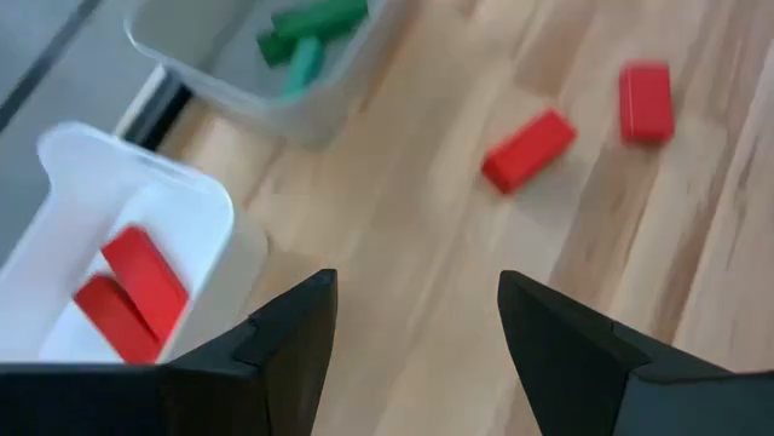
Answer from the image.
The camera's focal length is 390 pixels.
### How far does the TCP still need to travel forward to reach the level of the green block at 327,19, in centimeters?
About 24.4 cm, forward only.

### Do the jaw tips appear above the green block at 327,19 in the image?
No.

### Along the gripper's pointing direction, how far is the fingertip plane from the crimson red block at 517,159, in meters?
Close to 0.170 m.

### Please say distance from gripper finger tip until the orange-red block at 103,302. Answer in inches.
Around 10.7 in to the orange-red block at 103,302.

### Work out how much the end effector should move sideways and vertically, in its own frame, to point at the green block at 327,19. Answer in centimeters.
Aligning the claw with the green block at 327,19 in gripper coordinates takes 6.0 cm to the left and 10.0 cm up.

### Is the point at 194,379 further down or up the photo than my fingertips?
The point at 194,379 is further down in the photo.

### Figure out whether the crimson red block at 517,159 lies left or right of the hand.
From what I can see, right.

